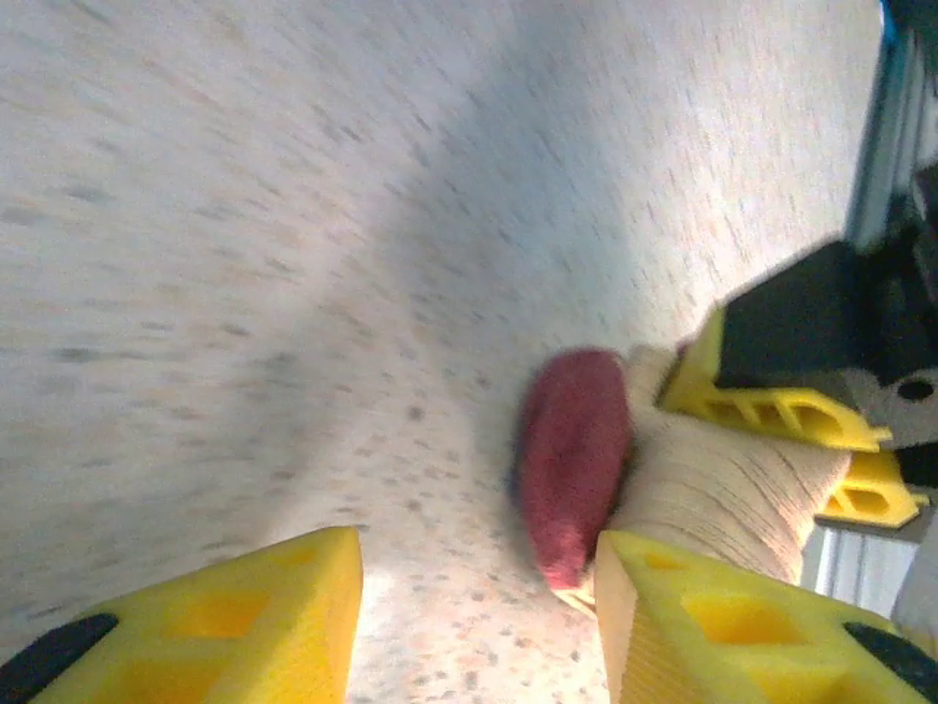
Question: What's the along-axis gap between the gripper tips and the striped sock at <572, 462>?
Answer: 5.3 cm more.

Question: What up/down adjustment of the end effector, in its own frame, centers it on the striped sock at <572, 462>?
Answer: It's 2.1 cm down in the gripper's frame.

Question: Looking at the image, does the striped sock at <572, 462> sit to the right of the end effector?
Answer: yes

